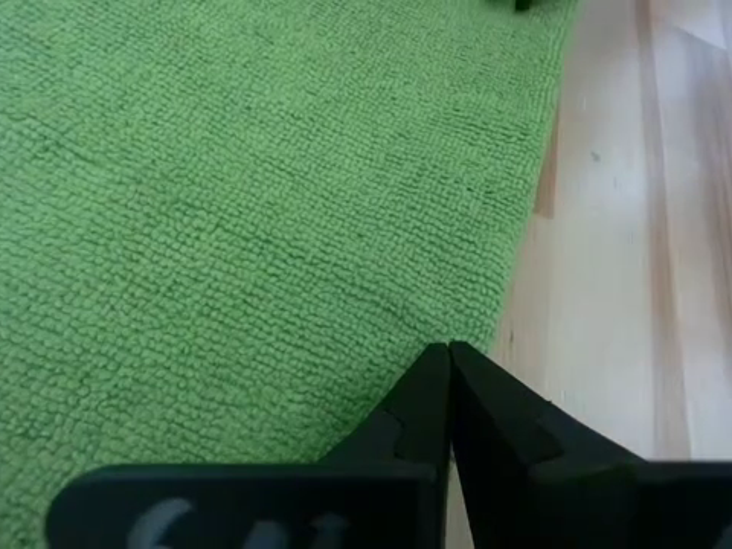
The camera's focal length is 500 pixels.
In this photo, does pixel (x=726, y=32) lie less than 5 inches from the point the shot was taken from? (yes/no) No
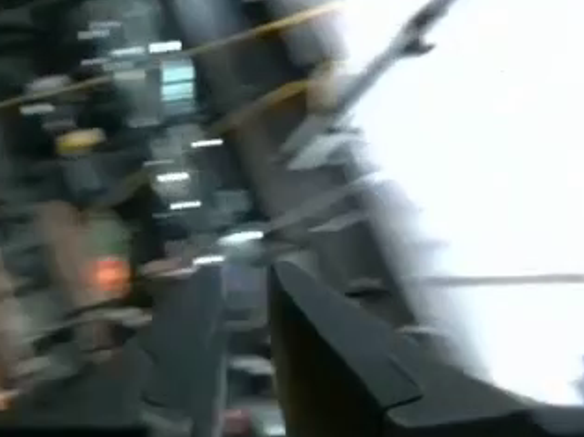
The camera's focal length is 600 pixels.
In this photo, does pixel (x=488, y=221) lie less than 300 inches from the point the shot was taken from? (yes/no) Yes
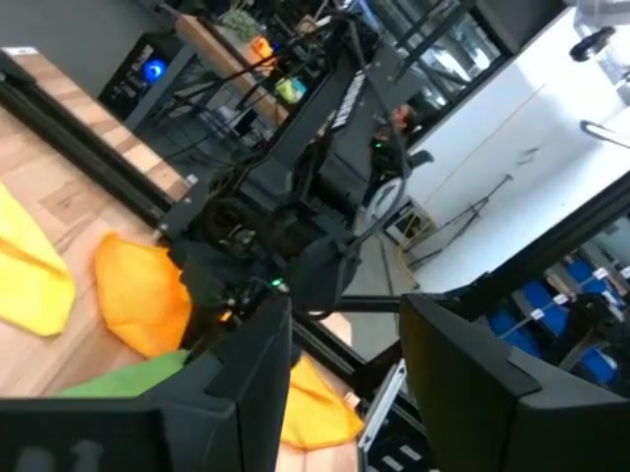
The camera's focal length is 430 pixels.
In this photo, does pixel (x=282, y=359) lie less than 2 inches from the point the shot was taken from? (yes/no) No
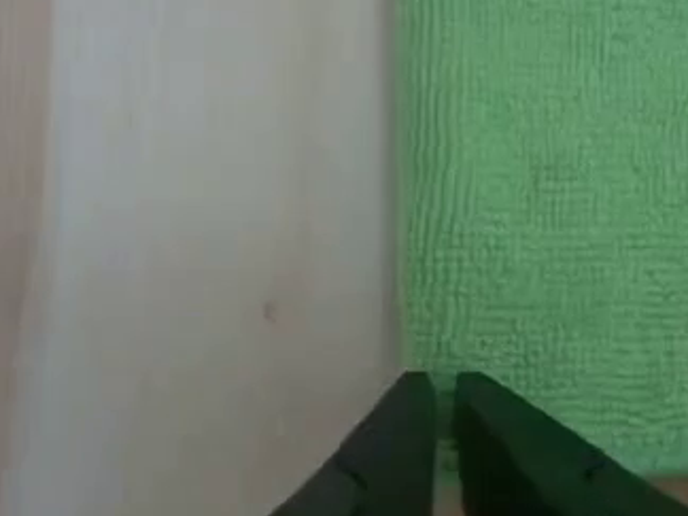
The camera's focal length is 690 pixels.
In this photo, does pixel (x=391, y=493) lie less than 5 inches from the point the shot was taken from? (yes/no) Yes
